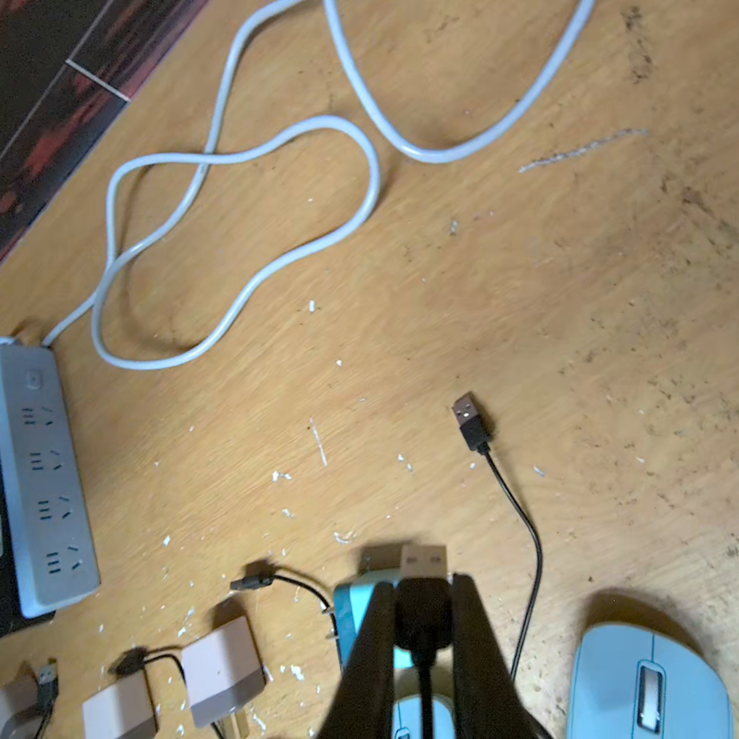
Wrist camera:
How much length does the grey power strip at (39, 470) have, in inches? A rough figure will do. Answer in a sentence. The estimated length of the grey power strip at (39, 470) is 9in.
